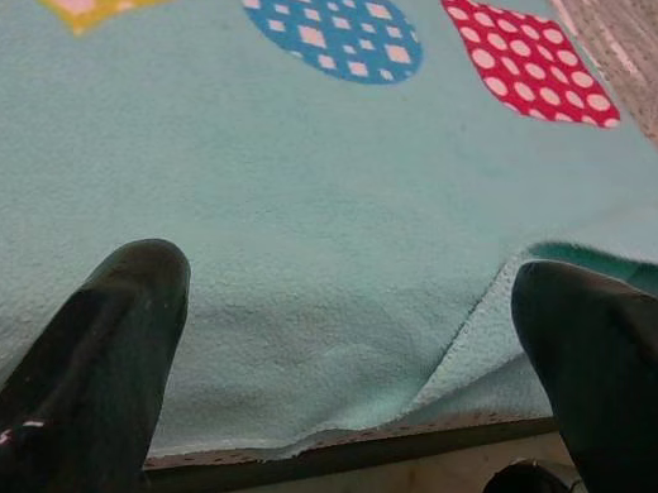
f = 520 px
> How far is the surface at (328, 393) from the surface at (609, 47)?
(A) 74.4 centimeters
(B) 49.0 centimeters
(B)
> distance from camera to the surface at (452, 350)?
(A) 42.0 centimeters
(B) 23.3 centimeters
(B)
> which of the surface at (609, 47) and the surface at (490, 407) does the camera see from farther away
(A) the surface at (490, 407)
(B) the surface at (609, 47)
(B)
> Tell me the distance from the viewpoint to the surface at (554, 300).
(A) 6.3 centimeters
(B) 18.7 centimeters
(C) 9.0 centimeters
(D) 13.0 centimeters
(C)
> Between the surface at (604, 283) and the surface at (496, 157), how much farther out is the latter?
(A) 23.2 centimeters
(B) 13.7 centimeters
(A)
> What depth would a depth sensor at the camera report for the surface at (328, 393)?
(A) 6.6 centimeters
(B) 12.1 centimeters
(C) 22.2 centimeters
(D) 3.6 centimeters
(C)
